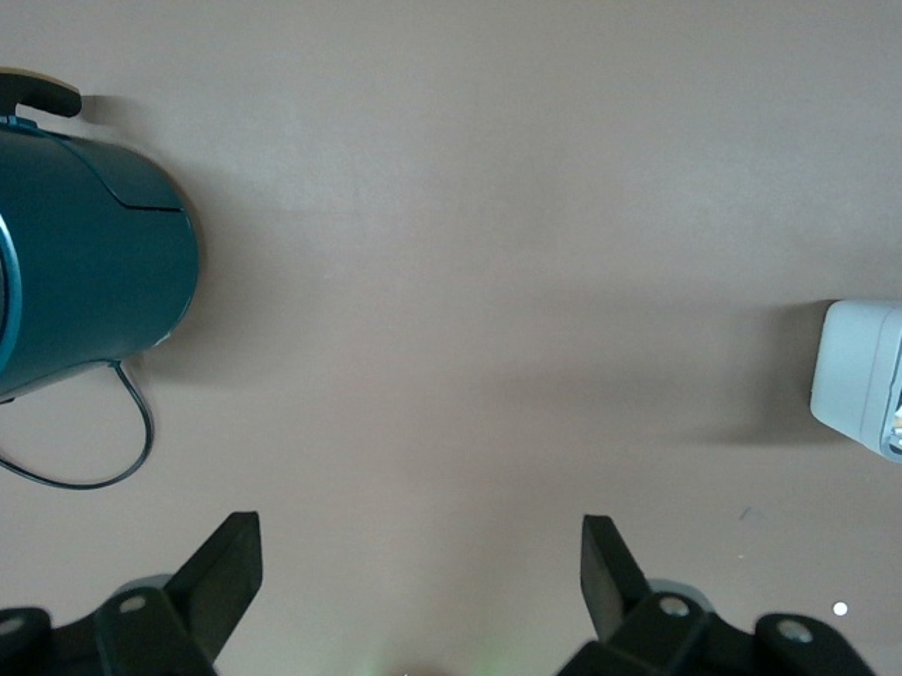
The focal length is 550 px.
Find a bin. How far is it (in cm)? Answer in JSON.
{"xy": [859, 372], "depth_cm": 54.5}
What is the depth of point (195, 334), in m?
0.615
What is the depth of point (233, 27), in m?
0.552
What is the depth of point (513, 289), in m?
0.604
